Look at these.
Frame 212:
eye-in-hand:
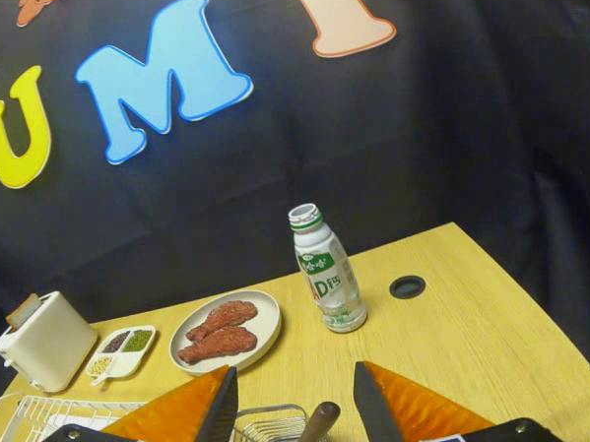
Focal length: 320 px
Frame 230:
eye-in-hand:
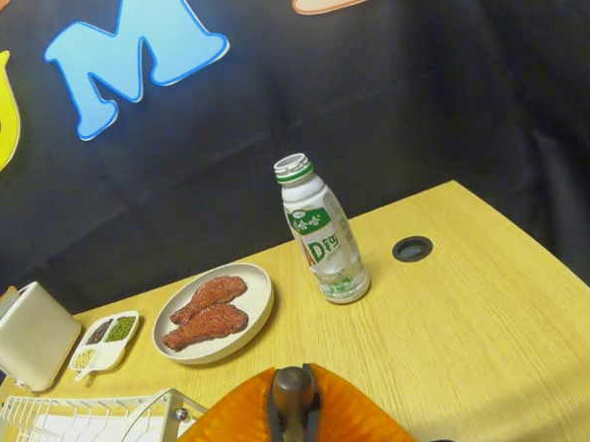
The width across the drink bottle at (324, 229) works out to 5.5 cm.
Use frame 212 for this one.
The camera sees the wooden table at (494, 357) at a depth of 26.8 cm.
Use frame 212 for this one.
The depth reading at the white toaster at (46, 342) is 47.0 cm.
